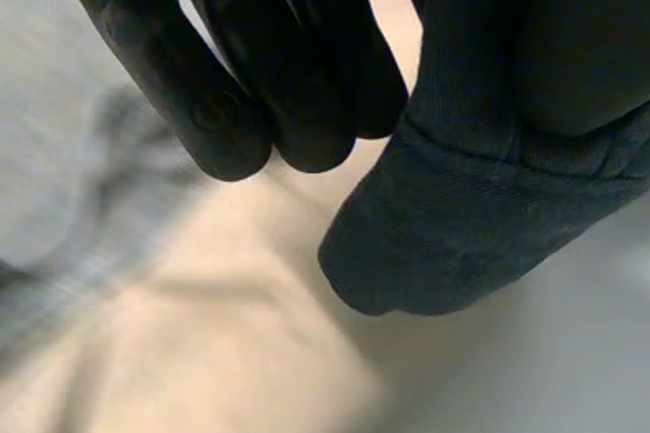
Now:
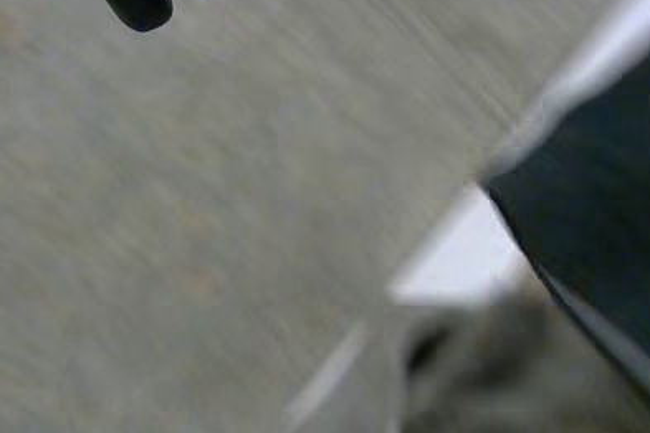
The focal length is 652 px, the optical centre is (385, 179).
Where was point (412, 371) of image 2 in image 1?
[109, 129]
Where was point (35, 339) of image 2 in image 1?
out of view
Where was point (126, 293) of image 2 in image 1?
out of view
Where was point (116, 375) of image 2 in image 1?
out of view
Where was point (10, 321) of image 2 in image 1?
out of view
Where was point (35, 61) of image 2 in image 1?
out of view
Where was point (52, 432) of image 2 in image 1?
out of view
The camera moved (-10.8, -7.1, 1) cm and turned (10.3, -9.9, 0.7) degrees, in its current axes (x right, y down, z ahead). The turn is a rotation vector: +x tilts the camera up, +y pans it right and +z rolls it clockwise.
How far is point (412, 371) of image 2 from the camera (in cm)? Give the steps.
Match in image 1: (109, 129)
Lens distortion: small
With the camera's turn undone = (109, 129) rotated by (-10.3, 9.9, -0.7) degrees = (234, 249)
Disparity in x = 234 - 412 = -178 px
Pixels from centre = 234 - 385 = -151 px
Depth = (focal length * move right - pixels from centre * move ahead) / disparity = (652 * (-10.8) - (-151) * 1) / (-178) = (-7041.6 - (-151)) / (-178) = -6890.6 / (-178) = 38.7 cm
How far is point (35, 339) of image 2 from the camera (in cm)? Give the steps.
Match in image 1: out of view, so can't triangulate
Estimated depth ~ 53.9 cm
